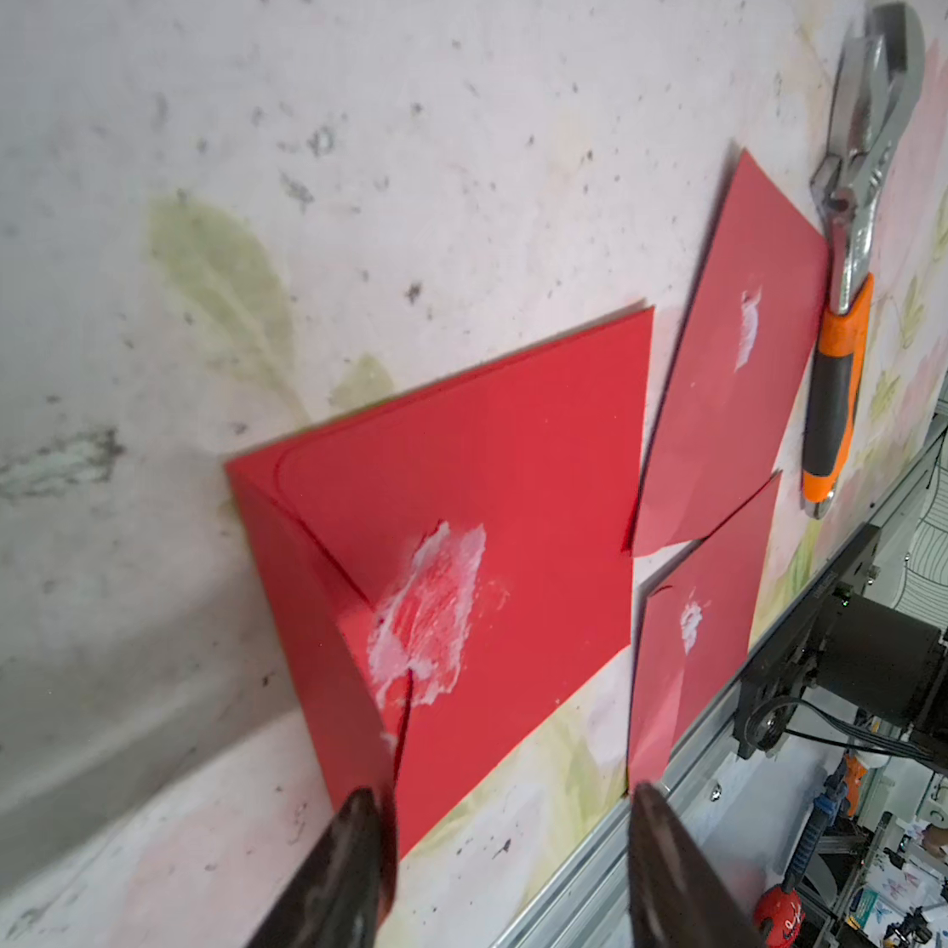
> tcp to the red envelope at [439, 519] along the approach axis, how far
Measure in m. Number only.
0.043
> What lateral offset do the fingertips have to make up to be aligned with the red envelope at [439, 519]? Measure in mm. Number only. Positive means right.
-14
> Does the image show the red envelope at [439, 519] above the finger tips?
yes
